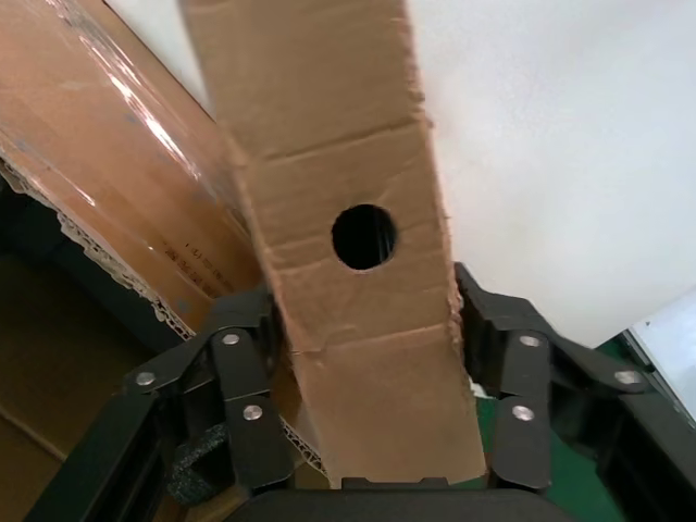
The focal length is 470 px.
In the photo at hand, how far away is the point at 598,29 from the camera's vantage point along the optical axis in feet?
1.193

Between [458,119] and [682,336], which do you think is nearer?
[458,119]

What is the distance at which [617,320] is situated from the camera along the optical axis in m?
0.455

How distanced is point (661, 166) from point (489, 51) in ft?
0.576

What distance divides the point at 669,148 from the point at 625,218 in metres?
0.063

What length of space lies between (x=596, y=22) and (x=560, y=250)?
18.4 cm

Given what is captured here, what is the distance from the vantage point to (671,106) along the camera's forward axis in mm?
383

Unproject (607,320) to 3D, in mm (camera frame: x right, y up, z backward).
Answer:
(246, -56, -455)

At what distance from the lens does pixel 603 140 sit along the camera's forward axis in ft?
1.296

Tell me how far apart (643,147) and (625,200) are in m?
0.045

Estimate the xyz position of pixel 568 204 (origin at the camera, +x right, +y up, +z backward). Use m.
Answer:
(0.190, 0.048, -0.416)

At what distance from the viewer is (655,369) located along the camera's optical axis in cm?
94.4

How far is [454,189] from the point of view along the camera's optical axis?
1.362 feet

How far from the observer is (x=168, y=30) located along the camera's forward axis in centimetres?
35.0

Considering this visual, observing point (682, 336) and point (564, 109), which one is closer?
point (564, 109)

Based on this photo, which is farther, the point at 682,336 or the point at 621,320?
the point at 682,336

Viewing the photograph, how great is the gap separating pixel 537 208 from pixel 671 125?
0.118 meters

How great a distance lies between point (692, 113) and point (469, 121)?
17.5 centimetres

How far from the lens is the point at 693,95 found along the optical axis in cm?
38.0

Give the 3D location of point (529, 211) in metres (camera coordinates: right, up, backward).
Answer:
(0.158, 0.043, -0.420)

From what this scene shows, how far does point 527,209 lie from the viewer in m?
0.419
